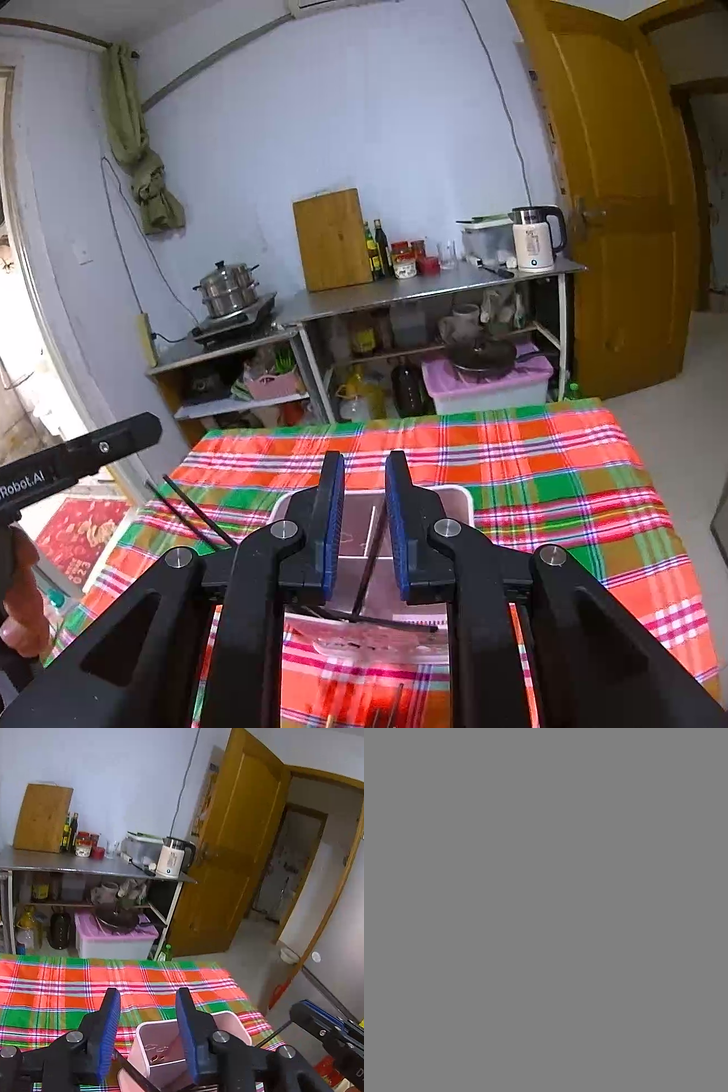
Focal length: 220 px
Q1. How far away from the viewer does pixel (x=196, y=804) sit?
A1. 5.7ft

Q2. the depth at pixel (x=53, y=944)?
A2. 4.8ft

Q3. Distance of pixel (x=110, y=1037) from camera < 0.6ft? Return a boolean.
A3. true

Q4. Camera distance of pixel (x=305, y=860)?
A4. 10.6ft

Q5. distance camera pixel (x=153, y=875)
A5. 4.3ft

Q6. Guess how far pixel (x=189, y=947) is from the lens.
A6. 6.4ft

